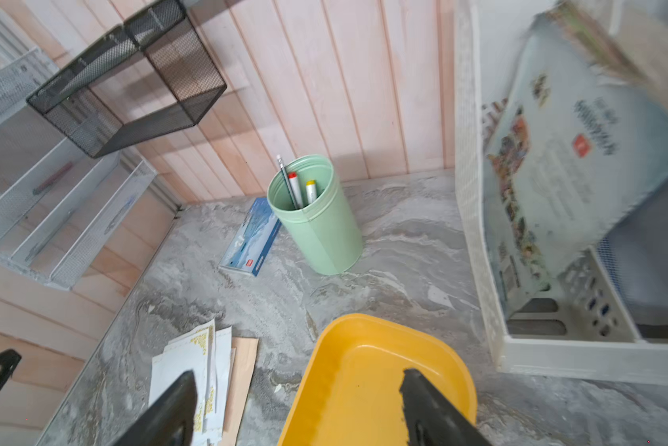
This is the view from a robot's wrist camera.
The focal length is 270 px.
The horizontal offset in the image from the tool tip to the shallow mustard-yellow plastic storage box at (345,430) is 5 cm to the right.
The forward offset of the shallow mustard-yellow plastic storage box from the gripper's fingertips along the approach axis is 12 cm.
